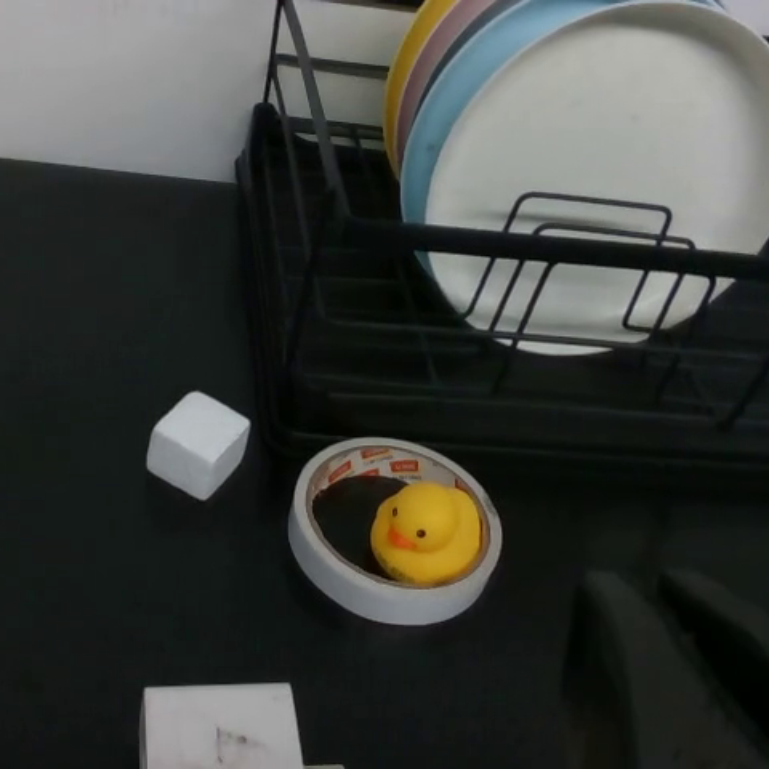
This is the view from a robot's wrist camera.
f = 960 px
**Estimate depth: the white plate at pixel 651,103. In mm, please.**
494

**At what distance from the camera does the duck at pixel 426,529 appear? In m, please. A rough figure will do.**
0.42

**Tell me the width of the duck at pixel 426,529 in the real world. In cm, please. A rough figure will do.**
5

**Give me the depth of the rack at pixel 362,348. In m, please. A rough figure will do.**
0.55

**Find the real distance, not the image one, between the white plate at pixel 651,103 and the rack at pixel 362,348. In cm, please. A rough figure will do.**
19

